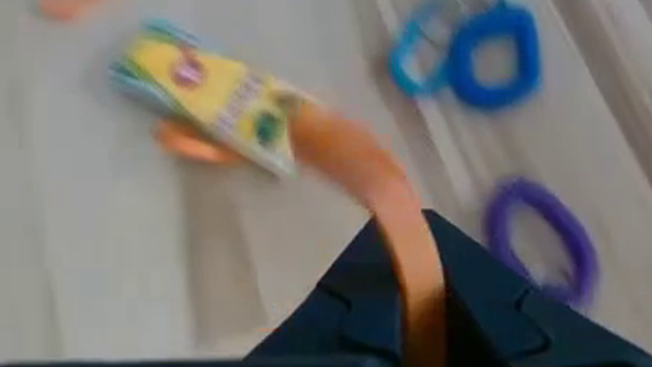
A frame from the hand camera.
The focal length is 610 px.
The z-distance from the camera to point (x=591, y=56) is 11.4 inches.
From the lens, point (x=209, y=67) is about 10.8 inches away.
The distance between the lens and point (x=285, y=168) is 10.3 inches.
